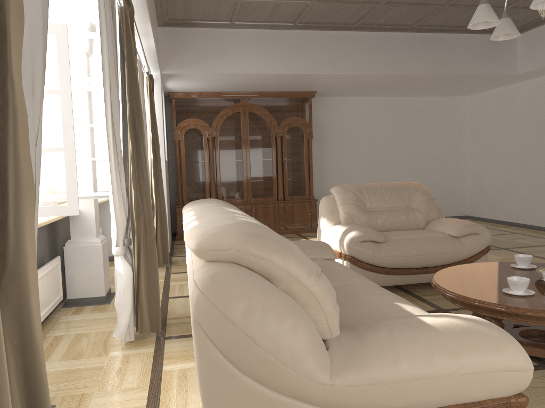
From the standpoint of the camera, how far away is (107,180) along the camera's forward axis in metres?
5.78

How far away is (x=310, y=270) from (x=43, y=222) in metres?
2.07

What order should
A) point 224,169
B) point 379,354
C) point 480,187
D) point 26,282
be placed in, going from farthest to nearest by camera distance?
point 480,187 > point 224,169 > point 379,354 > point 26,282

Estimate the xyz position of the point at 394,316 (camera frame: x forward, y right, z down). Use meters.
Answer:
(1.84, 0.47, 0.44)

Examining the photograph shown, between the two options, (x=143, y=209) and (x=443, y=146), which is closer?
(x=143, y=209)

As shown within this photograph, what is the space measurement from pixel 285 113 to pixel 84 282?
4.62 m

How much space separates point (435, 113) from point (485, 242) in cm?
531

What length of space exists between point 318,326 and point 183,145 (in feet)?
20.3

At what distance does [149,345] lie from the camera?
294 centimetres

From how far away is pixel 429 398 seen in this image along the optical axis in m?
1.37

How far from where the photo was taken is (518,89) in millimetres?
7476

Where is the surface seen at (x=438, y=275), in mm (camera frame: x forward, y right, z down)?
(2844, 999, 434)

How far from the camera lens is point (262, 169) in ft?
24.9

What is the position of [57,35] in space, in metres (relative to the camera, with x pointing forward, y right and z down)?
(2.23, -1.02, -0.80)

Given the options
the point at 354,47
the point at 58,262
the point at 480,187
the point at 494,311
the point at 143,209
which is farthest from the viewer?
the point at 480,187

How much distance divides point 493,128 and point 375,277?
5543 millimetres

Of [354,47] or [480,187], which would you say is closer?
[354,47]

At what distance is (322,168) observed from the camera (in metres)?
8.37

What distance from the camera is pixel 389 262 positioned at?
380 cm

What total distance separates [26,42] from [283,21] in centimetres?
515

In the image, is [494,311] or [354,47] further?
[354,47]

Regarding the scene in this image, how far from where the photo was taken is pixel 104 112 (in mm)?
2604

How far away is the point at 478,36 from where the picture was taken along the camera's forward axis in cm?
660
